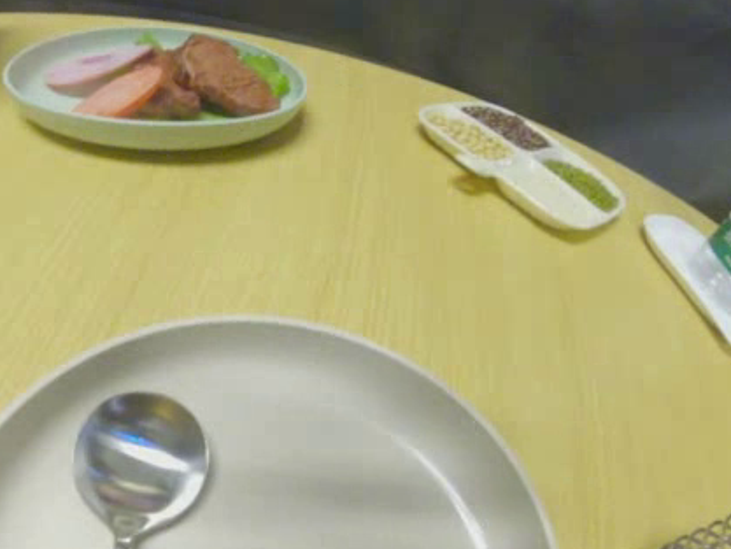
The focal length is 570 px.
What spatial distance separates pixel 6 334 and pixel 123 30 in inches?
14.06

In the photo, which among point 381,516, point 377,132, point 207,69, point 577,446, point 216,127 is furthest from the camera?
point 377,132

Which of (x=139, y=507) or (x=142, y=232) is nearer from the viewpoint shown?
(x=139, y=507)

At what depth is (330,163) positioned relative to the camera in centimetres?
38.7

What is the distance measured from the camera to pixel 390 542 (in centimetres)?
19.2

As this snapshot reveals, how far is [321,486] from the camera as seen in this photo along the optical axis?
200 mm

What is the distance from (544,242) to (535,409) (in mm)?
161

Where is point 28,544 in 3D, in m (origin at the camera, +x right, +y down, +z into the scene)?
(-0.105, 0.098, 0.141)

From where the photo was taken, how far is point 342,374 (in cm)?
23.0

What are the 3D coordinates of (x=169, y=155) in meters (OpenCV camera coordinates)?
(-0.116, -0.091, 0.346)

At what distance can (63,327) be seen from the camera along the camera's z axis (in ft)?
0.745

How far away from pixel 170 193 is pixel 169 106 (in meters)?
0.083

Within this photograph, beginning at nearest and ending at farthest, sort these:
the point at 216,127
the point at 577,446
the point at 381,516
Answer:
the point at 381,516, the point at 577,446, the point at 216,127

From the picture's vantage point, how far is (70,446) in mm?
169

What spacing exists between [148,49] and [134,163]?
0.144 m

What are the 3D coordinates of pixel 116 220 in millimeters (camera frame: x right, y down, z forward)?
(-129, -38, 289)

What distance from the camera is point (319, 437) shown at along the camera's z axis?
8.43 inches

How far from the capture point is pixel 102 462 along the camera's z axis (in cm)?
16.3

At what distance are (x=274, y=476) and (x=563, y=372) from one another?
0.187 metres

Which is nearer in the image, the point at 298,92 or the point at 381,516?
the point at 381,516

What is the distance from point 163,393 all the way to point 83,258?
10.8 centimetres

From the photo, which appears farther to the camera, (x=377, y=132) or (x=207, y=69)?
(x=377, y=132)

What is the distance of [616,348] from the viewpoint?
34.4 cm
